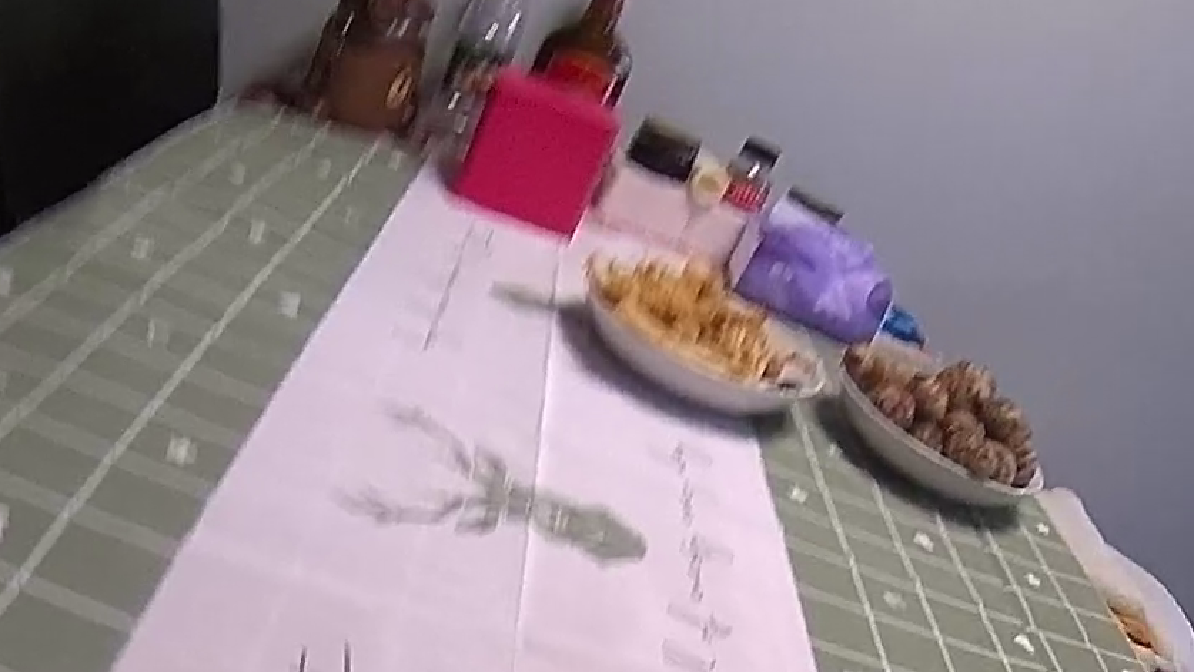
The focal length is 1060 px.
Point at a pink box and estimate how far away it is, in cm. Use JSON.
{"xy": [539, 149], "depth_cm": 92.4}
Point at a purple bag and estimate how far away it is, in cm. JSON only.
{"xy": [809, 271], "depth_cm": 100.9}
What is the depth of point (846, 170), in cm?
117.3
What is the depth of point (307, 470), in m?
0.502
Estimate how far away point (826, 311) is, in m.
1.014
